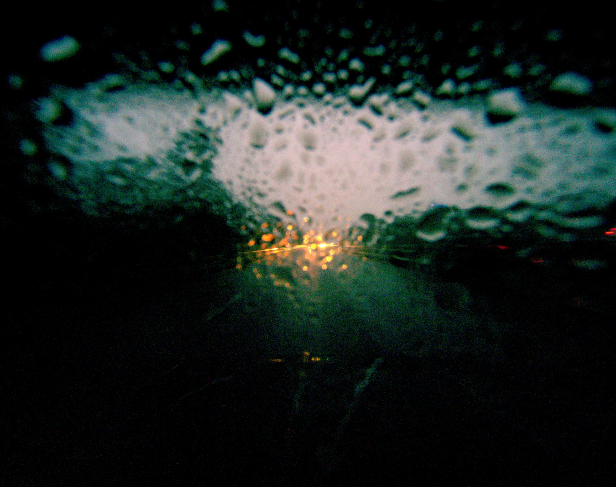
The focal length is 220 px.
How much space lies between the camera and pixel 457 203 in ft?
217

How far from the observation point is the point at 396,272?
1181 cm

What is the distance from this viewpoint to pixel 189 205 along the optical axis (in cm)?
2497

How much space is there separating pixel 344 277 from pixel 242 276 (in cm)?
606

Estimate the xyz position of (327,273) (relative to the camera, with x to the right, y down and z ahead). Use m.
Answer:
(1.10, 1.69, 12.21)

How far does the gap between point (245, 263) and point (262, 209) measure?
1157 inches

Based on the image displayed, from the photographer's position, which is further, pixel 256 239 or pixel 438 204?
pixel 438 204

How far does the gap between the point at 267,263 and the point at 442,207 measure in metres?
59.9

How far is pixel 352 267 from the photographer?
14308 millimetres

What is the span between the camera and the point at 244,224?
1813 inches

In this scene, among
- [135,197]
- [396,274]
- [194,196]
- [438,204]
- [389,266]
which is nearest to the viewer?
[396,274]

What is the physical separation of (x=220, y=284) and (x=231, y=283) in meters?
0.52

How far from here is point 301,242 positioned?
4387 millimetres

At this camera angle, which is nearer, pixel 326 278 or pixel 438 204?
pixel 326 278

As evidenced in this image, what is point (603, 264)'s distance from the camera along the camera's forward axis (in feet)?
15.2

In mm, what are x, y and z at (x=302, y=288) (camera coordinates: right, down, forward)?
(-199, 1682, 8123)

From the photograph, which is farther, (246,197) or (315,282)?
(246,197)

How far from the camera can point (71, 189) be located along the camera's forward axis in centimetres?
4428

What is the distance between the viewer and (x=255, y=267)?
16898mm

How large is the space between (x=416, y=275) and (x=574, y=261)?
557 centimetres

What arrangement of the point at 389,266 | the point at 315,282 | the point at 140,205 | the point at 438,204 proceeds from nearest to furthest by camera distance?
1. the point at 315,282
2. the point at 389,266
3. the point at 140,205
4. the point at 438,204

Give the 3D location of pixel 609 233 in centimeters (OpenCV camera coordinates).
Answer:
(6552, -208, 4676)

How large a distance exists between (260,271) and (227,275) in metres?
2.06
